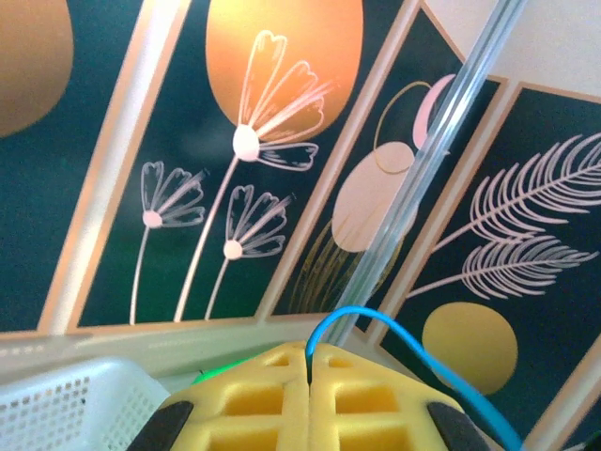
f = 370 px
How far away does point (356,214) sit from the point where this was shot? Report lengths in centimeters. 76.0 centimeters
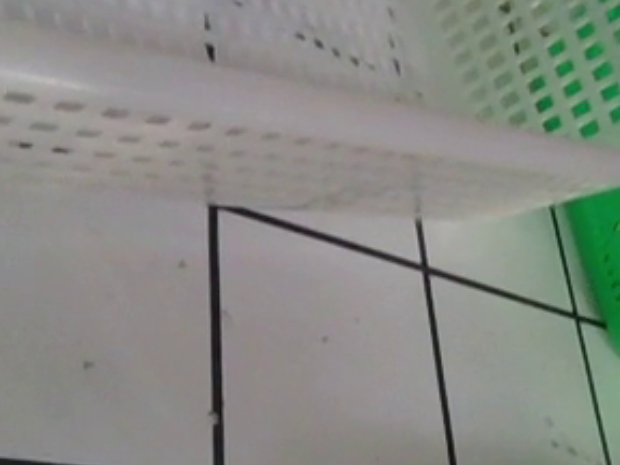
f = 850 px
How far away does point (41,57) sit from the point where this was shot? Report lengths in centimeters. 15.0 centimeters
